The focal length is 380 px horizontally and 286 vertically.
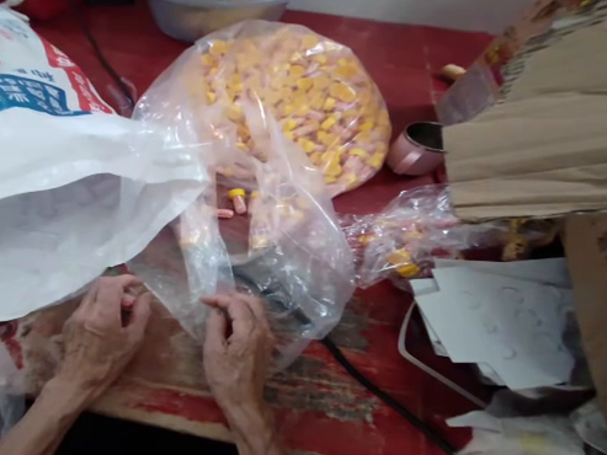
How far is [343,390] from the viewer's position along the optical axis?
16.43 inches

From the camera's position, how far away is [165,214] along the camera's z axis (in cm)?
44.3

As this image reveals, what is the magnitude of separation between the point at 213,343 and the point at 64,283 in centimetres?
19.8

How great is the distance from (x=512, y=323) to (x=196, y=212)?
36.8 cm

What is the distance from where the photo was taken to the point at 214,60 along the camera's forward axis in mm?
622

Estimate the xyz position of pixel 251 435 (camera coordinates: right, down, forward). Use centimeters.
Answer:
(-4.5, 23.4, 32.1)

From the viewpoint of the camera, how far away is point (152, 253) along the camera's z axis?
45.4 centimetres

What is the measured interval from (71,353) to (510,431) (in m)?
0.40

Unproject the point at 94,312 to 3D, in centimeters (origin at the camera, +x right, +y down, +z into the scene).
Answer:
(-19.1, 10.5, 31.4)

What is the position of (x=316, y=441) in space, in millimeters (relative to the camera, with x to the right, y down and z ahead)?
(8, 271, 379)

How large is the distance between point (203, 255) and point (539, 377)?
0.36 m

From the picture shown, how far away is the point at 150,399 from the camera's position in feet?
1.14

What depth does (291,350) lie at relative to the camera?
0.41 metres

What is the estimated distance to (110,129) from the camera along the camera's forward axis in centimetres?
38.2

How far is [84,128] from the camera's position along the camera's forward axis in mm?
365

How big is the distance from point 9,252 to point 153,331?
0.731 feet

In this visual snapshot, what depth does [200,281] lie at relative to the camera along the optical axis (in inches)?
16.66
